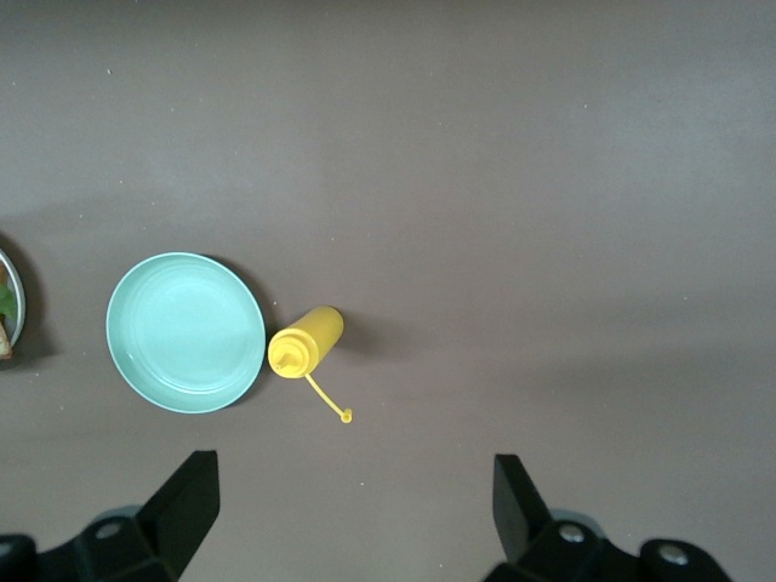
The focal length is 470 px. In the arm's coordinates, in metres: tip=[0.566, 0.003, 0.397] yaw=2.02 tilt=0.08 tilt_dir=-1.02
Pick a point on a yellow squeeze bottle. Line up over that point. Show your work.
Yellow squeeze bottle: at (297, 348)
Going straight down, the gripper lands at: (406, 301)
Gap right in the image ≈ -0.091 m
Gap up in the image ≈ -0.021 m
Image right, in the arm's axes = (cos(yaw), sin(yaw)) = (cos(2.02), sin(2.02)) = (-0.434, 0.901)
Image up, in the arm's axes = (-sin(yaw), cos(yaw)) = (-0.901, -0.434)
Move = gap right × image right + gap up × image up = -0.091 × (-0.434, 0.901) + (-0.021) × (-0.901, -0.434) = (0.058, -0.073) m
New position = tip + move = (0.566, 0.003) + (0.058, -0.073) = (0.624, -0.070) m
Distance to move = √(0.058² + (-0.073)²) = 0.093 m
Already lined up (within 0.02 m)? 0.093 ≥ 0.02, so no
